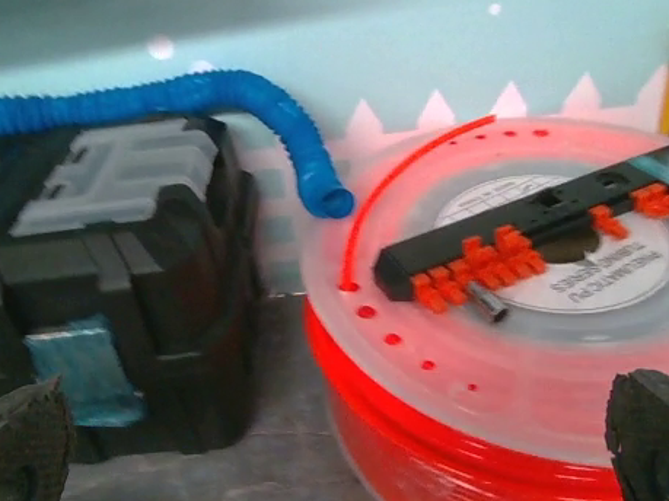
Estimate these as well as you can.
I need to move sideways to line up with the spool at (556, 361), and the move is 11.4 cm right.
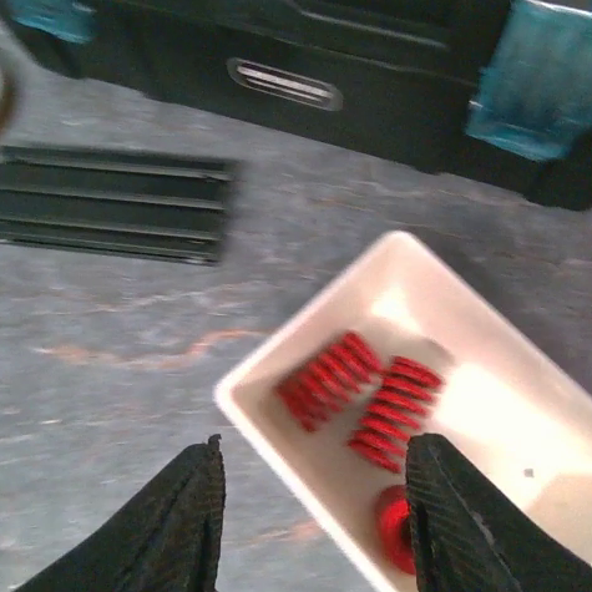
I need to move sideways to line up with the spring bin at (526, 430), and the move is 11.6 cm right.
